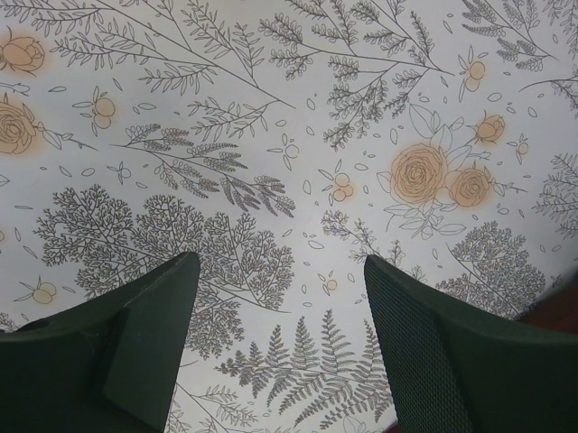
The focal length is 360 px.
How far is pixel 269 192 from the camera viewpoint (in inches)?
8.55

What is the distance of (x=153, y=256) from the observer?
217 millimetres

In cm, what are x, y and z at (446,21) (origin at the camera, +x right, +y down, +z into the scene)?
(9.7, -11.7, 20.5)

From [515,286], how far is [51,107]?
0.33m

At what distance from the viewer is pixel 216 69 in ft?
0.64

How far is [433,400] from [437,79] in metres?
0.19

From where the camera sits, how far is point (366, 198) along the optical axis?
22.8 cm

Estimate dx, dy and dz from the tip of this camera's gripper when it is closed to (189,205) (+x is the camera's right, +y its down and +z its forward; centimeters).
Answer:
(-5.4, -2.7, 6.2)

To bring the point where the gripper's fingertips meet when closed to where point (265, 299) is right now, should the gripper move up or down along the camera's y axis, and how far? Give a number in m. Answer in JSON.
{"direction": "down", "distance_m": 0.036}

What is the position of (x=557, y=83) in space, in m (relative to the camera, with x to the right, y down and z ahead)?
(0.178, -0.088, 0.226)

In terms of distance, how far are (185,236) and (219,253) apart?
0.02m

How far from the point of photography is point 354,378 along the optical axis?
0.874ft

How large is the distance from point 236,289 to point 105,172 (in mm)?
105

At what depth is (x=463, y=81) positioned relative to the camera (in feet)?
0.71

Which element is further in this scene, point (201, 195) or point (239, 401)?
point (239, 401)

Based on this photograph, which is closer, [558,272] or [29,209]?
[29,209]

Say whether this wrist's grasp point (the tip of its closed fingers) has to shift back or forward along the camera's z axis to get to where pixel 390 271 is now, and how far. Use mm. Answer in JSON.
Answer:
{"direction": "back", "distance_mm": 28}

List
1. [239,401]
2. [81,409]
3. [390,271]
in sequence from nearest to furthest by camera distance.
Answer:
1. [81,409]
2. [390,271]
3. [239,401]

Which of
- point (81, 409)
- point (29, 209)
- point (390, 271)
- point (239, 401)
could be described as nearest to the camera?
point (81, 409)

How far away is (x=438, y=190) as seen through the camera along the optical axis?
0.769 feet

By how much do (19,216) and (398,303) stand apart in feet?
0.68

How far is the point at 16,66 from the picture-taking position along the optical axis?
0.18 metres

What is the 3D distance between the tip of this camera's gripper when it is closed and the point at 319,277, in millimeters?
95

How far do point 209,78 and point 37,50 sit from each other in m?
0.09

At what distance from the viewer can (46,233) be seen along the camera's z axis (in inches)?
8.00

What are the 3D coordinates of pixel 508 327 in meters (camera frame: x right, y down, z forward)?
(0.048, 0.023, 0.074)

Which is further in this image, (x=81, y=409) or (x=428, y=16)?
(x=428, y=16)
